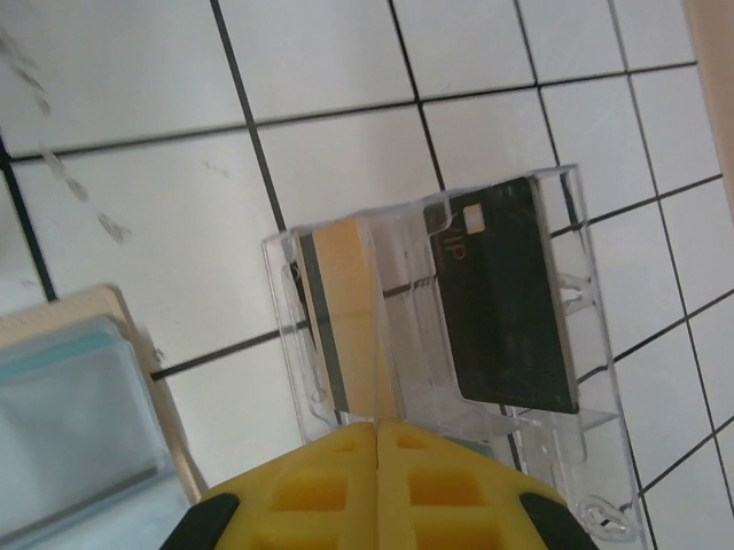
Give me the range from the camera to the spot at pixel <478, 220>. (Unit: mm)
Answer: Roughly 180 mm from the viewpoint.
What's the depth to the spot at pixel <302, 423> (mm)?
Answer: Estimated at 219 mm.
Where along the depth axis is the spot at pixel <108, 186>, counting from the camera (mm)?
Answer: The depth is 190 mm.
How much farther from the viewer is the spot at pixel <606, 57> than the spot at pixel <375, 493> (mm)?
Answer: The spot at pixel <606, 57> is farther by 273 mm.
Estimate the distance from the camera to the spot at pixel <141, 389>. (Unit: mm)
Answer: 182 mm.
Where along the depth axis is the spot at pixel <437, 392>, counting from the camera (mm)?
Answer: Close to 204 mm.
